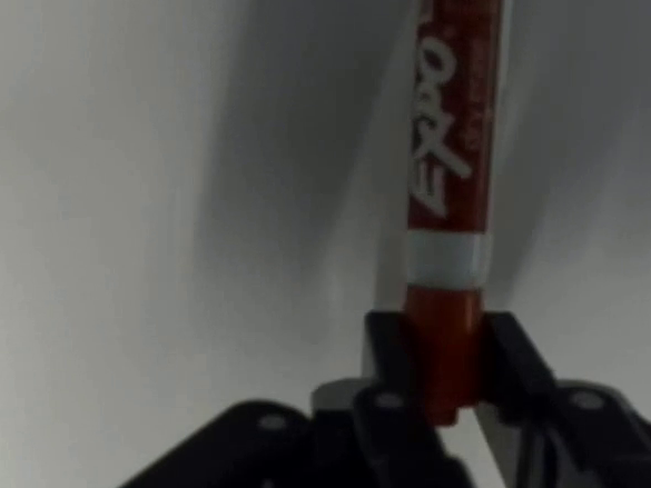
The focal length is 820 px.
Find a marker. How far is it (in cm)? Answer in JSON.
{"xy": [463, 21], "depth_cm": 15.0}
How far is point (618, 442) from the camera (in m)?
0.115
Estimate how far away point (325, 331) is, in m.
0.189
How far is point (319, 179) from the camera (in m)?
0.179
